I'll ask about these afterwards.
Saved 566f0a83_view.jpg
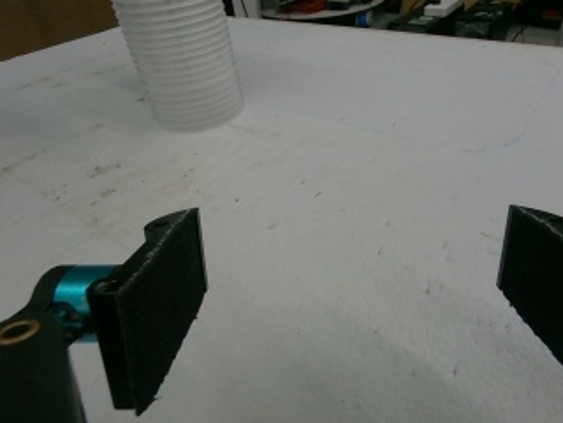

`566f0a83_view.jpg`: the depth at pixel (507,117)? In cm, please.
23.9 cm

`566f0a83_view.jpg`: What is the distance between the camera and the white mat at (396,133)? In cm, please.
24.3 cm

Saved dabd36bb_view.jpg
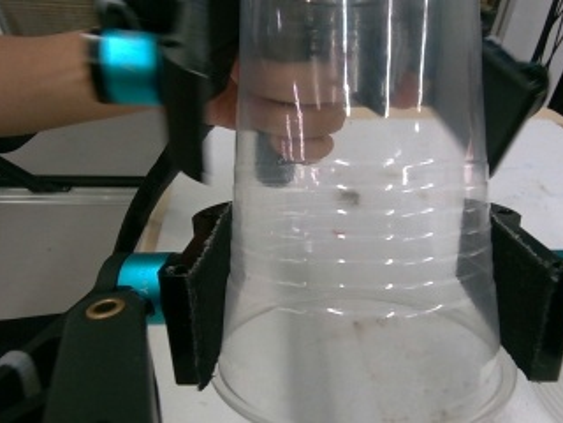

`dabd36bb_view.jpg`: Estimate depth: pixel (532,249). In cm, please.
7.5 cm

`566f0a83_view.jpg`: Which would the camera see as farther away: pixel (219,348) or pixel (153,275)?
Pixel (219,348)

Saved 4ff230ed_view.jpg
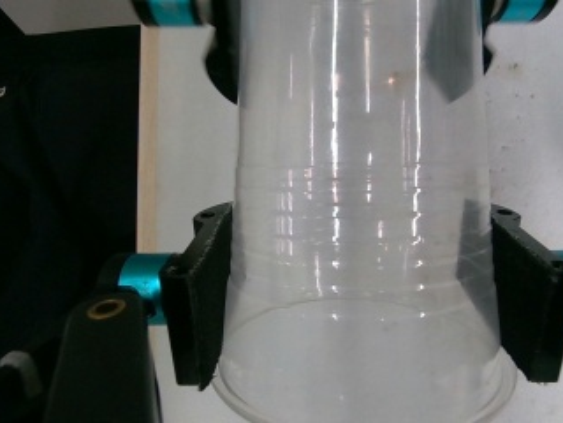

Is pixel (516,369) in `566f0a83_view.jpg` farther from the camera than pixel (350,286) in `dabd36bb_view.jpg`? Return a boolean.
True

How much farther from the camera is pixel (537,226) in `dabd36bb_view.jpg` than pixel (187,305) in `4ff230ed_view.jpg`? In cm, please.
25.5 cm

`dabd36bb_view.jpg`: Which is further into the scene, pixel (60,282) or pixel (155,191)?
Pixel (60,282)

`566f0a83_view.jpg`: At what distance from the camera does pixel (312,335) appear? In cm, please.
14.0 cm

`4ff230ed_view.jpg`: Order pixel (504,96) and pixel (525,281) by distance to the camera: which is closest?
Pixel (525,281)

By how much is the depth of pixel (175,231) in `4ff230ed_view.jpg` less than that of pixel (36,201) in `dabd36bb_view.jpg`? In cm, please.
126.3 cm

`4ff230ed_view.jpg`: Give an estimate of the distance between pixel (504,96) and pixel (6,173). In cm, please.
40.4 cm

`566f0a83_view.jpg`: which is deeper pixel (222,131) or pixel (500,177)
Pixel (222,131)

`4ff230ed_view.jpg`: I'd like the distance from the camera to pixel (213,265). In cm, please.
8.5 cm

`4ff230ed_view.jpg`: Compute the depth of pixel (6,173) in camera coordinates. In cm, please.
36.1 cm

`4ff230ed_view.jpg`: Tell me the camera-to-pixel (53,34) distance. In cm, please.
47.5 cm

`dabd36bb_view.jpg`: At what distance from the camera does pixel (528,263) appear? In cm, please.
7.5 cm

